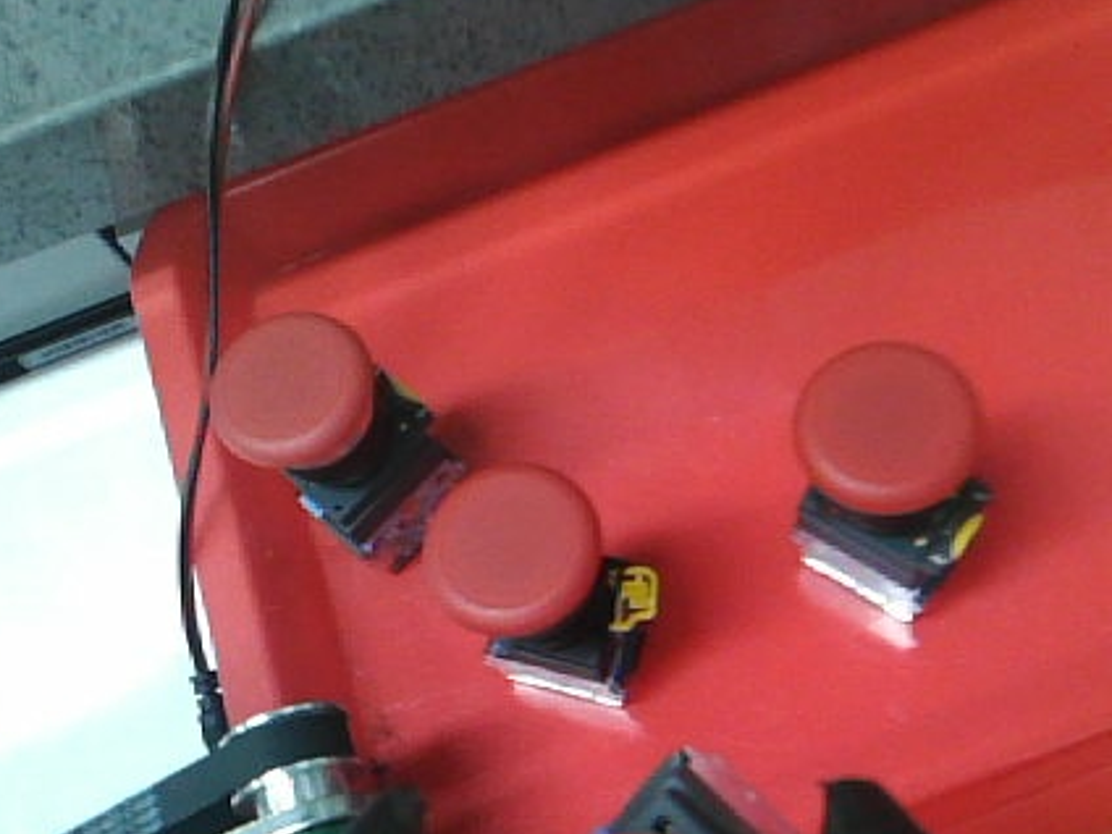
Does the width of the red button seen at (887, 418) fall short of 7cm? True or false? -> true
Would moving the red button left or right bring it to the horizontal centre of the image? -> left
